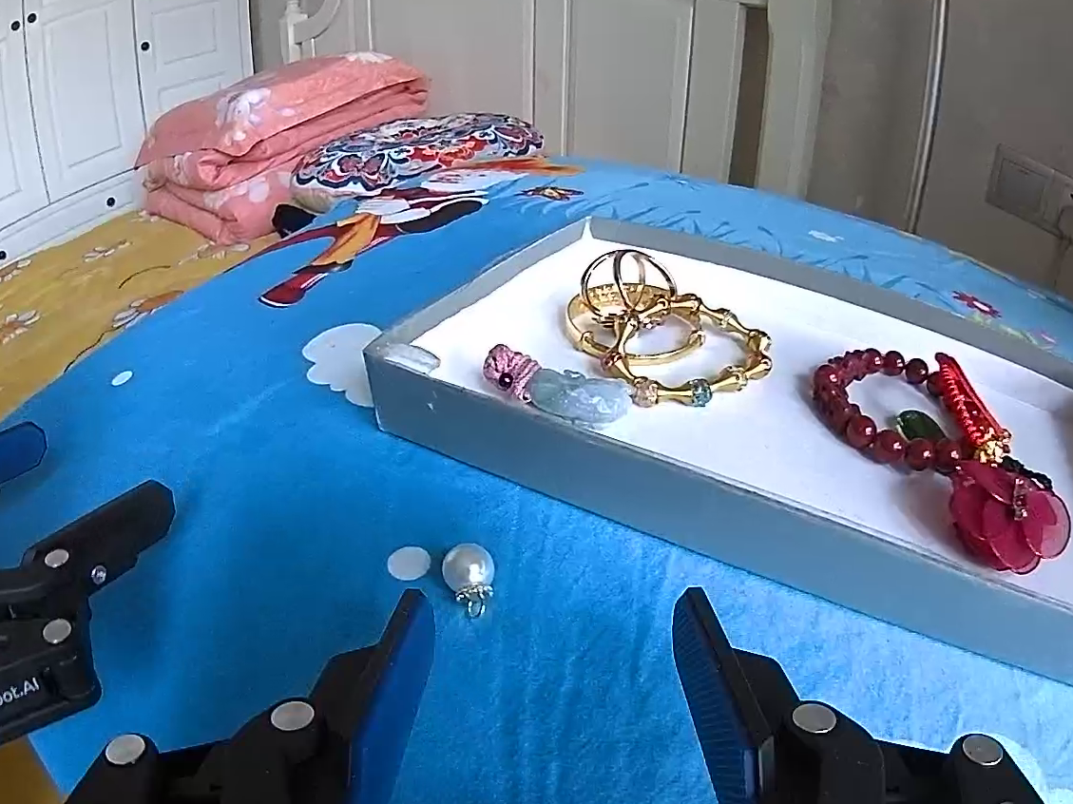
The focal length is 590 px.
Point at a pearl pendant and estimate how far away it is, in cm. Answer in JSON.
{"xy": [467, 564], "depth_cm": 14.8}
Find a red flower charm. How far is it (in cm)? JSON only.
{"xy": [1011, 522], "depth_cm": 13.9}
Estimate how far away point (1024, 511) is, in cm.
13.6
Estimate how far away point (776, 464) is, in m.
0.19
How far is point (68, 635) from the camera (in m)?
0.08
